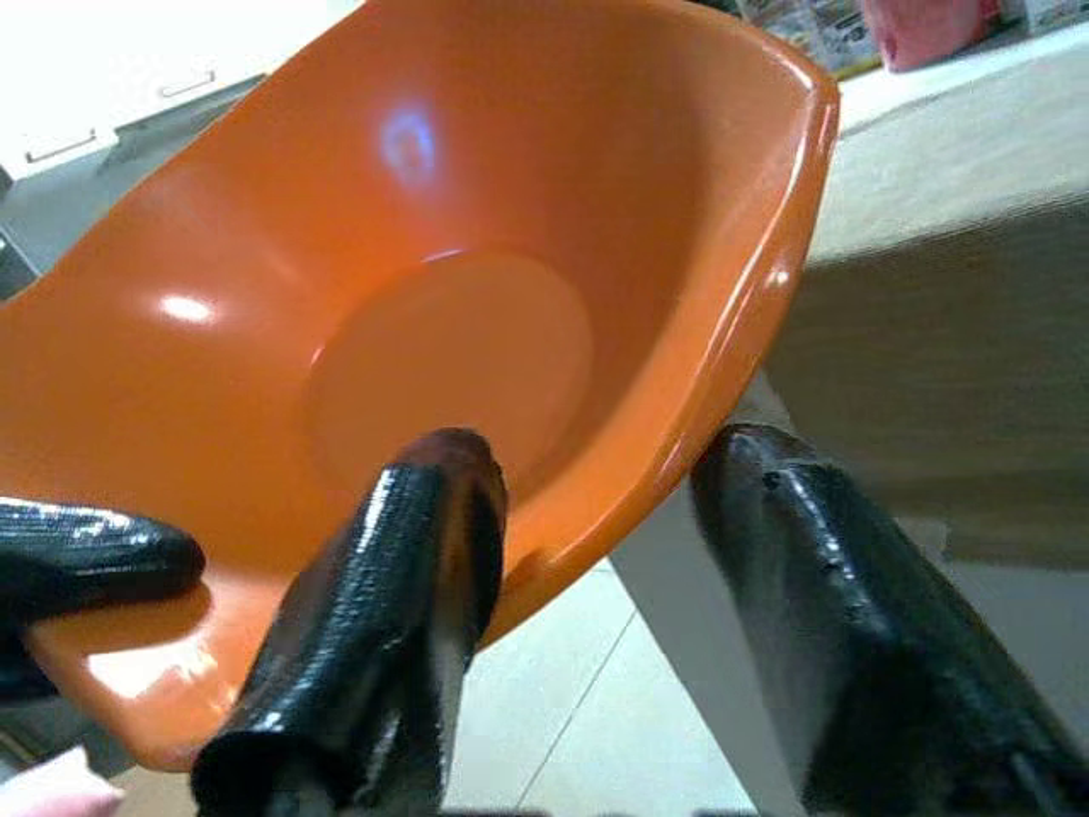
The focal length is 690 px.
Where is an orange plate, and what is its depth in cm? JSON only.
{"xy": [519, 222], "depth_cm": 20.8}
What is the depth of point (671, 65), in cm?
15.2
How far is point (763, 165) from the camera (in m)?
0.12
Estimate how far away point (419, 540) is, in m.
0.07
